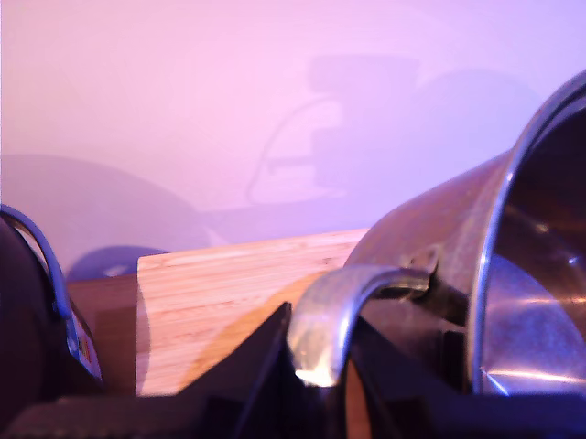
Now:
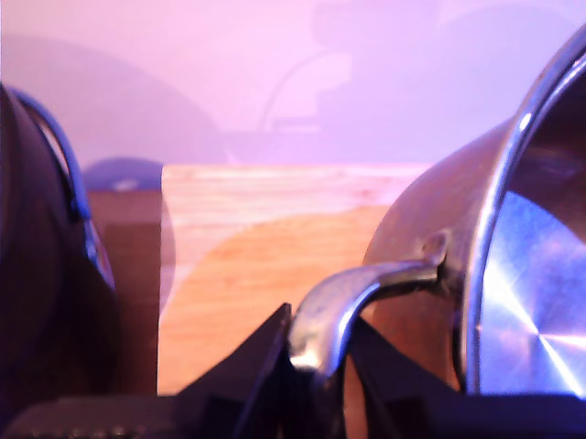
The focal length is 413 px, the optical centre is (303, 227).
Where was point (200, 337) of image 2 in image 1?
hidden
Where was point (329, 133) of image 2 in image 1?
[298, 203]
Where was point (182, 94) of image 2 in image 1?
[159, 187]
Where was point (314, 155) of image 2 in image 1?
[288, 224]
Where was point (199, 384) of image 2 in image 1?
on the gripper
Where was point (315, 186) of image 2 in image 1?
[280, 259]
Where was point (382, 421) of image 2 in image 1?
on the gripper
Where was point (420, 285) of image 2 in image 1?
moved
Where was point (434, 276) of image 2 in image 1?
moved
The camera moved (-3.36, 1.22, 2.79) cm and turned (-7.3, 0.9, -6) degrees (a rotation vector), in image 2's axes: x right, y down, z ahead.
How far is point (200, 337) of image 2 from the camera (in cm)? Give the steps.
Same point in image 1: hidden, so can't triangulate
Depth by eye ≈ 23.0 cm
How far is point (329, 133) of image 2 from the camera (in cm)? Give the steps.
Same point in image 1: (298, 203)
Lens distortion: small
Corrected for the turn = (298, 203) rotated by (7.3, -0.9, 6) degrees = (297, 149)
Disparity in x = 297 - 329 = -32 px
Pixels from centre = 297 - 303 = -6 px
Depth = (focal length × move right - pixels from centre × move ahead) / disparity = (413 × (-3.36) - (-6) × 2.79) / (-32) = (-1387.68 - (-16.74)) / (-32) = -1370.94 / (-32) = 42.8 cm
